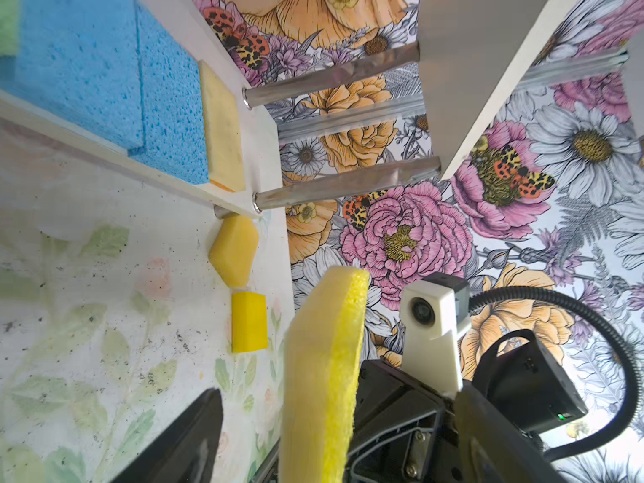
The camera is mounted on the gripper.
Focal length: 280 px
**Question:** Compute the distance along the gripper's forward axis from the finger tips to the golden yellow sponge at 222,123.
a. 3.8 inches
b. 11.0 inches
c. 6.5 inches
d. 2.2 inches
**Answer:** b.

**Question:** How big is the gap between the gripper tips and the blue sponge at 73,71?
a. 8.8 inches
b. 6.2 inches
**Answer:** a.

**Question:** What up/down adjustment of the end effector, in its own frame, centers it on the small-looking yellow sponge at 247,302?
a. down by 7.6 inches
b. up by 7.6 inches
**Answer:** a.

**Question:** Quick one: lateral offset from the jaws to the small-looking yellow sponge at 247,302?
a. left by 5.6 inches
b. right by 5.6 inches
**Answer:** a.

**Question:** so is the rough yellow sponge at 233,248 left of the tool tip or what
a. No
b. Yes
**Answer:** b.

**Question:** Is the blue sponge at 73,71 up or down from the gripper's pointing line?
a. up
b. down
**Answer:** a.

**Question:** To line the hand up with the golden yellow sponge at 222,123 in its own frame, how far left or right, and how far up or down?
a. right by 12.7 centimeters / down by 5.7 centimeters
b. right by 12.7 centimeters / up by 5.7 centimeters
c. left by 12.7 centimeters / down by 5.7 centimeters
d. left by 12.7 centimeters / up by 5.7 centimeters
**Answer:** d.

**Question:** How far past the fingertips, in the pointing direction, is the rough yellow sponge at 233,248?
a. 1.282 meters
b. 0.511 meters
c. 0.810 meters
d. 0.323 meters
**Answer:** d.

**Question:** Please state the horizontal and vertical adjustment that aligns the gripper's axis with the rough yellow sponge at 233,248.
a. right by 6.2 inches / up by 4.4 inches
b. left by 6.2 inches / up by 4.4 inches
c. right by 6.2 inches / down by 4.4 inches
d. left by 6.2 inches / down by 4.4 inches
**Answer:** d.

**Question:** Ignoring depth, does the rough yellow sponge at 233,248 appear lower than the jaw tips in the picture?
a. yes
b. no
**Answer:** b.

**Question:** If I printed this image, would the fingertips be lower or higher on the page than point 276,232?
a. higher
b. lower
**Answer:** b.

